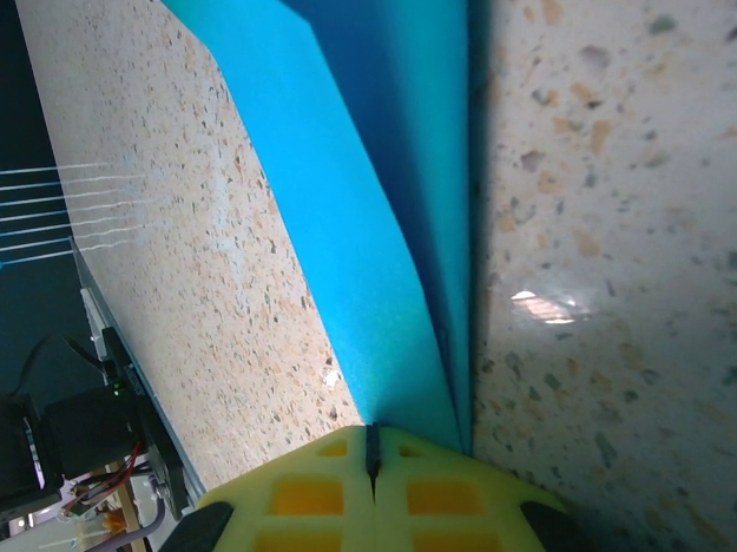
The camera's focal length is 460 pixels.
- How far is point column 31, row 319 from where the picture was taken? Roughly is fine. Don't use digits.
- Sixty-one centimetres.
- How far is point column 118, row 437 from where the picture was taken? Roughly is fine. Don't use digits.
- Thirty-six centimetres.
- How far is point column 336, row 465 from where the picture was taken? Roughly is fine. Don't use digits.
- Seven centimetres.
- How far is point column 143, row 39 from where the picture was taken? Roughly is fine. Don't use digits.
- Sixteen centimetres.
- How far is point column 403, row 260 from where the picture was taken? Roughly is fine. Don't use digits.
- Seven centimetres.
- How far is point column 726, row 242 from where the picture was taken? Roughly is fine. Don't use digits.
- Four centimetres.
